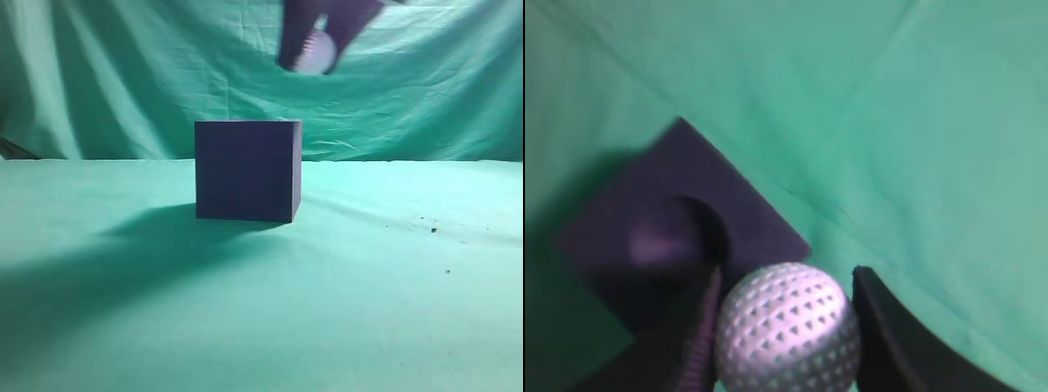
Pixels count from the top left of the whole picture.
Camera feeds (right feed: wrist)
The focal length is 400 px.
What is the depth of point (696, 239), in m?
0.181
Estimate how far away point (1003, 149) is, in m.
0.259
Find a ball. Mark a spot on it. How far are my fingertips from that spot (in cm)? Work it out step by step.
Where the fingertips would meet: at (784, 265), depth ≈ 12.1 cm
Ball: at (788, 328), depth ≈ 9.3 cm
Ahead = object depth − fingertip depth = 9.3 − 12.1 = -2.8 cm
Right of the fingertips ≈ 0.1 cm
Down from the fingertips ≈ 0.8 cm
Total distance = √(ahead² + right² + down²) = √((-2.8)² + 0.1² + 0.8²) = 2.9 cm
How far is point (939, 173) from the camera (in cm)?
25.9
